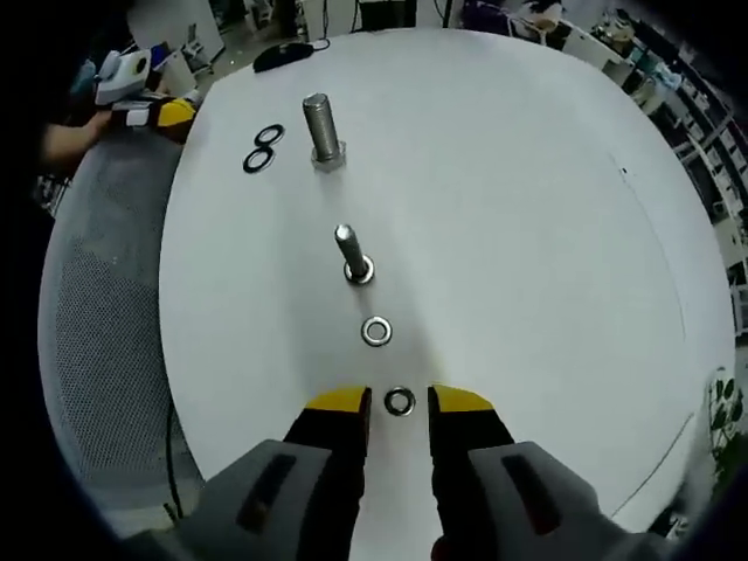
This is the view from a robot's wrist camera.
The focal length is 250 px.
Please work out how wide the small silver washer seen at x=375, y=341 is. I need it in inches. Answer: 0.8
